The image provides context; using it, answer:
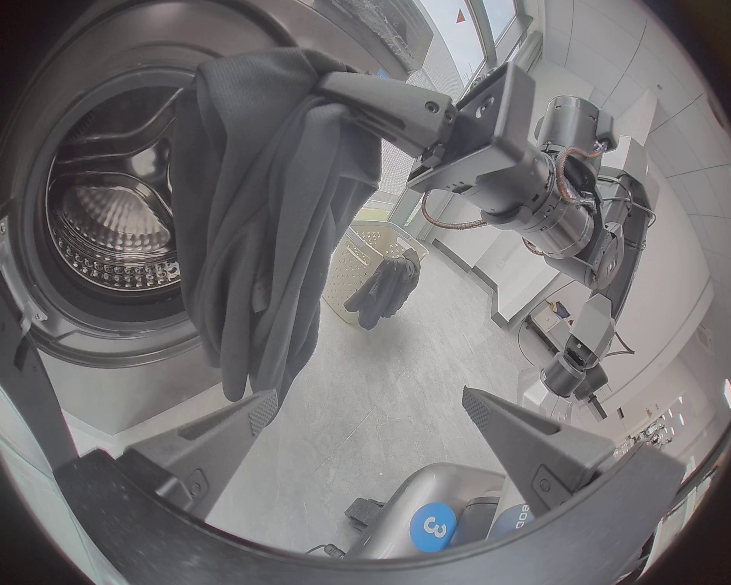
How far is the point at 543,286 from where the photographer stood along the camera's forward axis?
1346mm

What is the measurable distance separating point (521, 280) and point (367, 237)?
1.703 metres

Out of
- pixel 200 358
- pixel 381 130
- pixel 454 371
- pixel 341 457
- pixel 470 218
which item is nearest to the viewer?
pixel 381 130

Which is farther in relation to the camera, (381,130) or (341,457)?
(341,457)

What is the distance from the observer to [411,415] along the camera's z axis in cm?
63.3

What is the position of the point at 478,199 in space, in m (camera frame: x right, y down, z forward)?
(0.070, -0.057, 0.105)

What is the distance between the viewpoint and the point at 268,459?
0.365m

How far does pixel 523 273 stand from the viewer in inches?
65.52

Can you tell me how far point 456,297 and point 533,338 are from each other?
4.768 feet

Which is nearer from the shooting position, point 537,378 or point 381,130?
point 381,130

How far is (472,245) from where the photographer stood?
211.0cm

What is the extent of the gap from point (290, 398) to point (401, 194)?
1946mm

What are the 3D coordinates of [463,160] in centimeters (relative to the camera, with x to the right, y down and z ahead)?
(4.3, -5.7, 7.0)

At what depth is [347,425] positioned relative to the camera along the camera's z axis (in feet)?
1.717

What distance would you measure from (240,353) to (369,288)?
50.8 centimetres

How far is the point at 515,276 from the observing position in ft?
6.006

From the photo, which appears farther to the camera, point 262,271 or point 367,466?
point 367,466

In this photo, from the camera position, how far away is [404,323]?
99.5cm

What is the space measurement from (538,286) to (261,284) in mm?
2012

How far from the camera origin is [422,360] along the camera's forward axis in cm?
86.3

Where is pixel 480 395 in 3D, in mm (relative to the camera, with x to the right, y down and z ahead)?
(57, 50, 81)

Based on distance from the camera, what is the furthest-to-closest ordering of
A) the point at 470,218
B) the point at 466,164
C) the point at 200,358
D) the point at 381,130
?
the point at 470,218
the point at 200,358
the point at 381,130
the point at 466,164

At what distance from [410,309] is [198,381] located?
1009 mm
